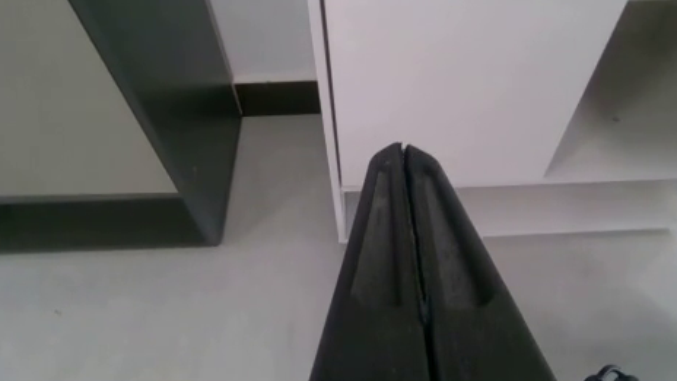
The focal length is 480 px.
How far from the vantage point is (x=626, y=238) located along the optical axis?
69.9cm

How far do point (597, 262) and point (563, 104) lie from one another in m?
0.311

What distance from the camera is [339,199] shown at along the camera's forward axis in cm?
62.5

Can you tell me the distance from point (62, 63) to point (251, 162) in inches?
15.58

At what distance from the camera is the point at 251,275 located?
704 millimetres

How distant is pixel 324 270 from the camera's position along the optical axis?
69.6 cm

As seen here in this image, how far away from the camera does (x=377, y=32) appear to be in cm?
41.8

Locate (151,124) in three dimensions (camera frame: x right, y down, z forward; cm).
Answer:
(-20.2, -7.1, 52.4)

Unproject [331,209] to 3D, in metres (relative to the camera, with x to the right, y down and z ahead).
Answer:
(-0.009, 0.030, 0.755)

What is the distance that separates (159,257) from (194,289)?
82 mm

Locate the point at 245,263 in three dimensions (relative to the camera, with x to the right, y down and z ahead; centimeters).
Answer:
(-13.6, 10.8, 71.5)

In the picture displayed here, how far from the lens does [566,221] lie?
68.1 centimetres

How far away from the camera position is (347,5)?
39.8 centimetres

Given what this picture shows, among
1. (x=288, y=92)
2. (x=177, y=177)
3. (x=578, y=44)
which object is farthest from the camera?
(x=288, y=92)

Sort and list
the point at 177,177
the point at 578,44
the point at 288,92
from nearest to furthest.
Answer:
the point at 578,44, the point at 177,177, the point at 288,92

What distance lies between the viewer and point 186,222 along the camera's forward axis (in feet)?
2.387

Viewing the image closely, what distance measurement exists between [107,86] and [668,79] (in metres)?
0.724

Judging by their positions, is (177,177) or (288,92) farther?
(288,92)

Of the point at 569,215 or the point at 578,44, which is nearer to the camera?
the point at 578,44

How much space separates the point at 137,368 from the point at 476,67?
56.3cm

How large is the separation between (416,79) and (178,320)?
1.527ft

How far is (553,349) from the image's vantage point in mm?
615
